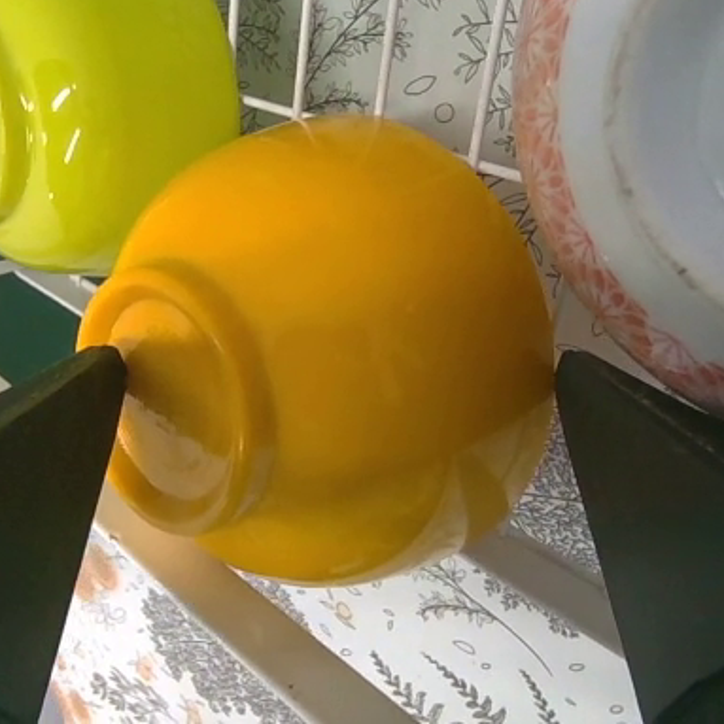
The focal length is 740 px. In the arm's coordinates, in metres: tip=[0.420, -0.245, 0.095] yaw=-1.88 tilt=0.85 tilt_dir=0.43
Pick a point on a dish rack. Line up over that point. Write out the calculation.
Dish rack: at (320, 687)
Spot straight below the gripper: (339, 366)
Error right in the image ≈ 0.013 m, ignoring height (the point only appears left of the landing spot because of the viewpoint)
Error up in the image ≈ -0.056 m
Image right, in the arm's axes = (cos(yaw), sin(yaw)) = (cos(-1.88), sin(-1.88)) = (-0.304, -0.953)
Image up, in the arm's axes = (-sin(yaw), cos(yaw)) = (0.953, -0.304)
Move = error right × image right + error up × image up = 0.013 × (-0.304, -0.953) + (-0.056) × (0.953, -0.304) = (-0.057, 0.005) m
New position = tip + move = (0.420, -0.245) + (-0.057, 0.005) = (0.363, -0.240) m
Distance to move = √((-0.057)² + 0.005²) = 0.057 m
Lined up before moving (within 0.02 m)? 0.057 ≥ 0.02, so no
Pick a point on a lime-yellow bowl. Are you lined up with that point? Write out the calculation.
Lime-yellow bowl: at (72, 67)
Spot straight below the gripper: (339, 366)
Error right in the image ≈ -0.079 m
Error up in the image ≈ 0.057 m
Image right, in the arm's axes = (cos(yaw), sin(yaw)) = (cos(-1.88), sin(-1.88)) = (-0.304, -0.953)
Image up, in the arm's axes = (-sin(yaw), cos(yaw)) = (0.953, -0.304)
Move = error right × image right + error up × image up = -0.079 × (-0.304, -0.953) + 0.057 × (0.953, -0.304) = (0.078, 0.058) m
New position = tip + move = (0.420, -0.245) + (0.078, 0.058) = (0.498, -0.187) m
Distance to move = √(0.078² + 0.058²) = 0.097 m
Lined up (within 0.02 m)? 0.097 ≥ 0.02, so no
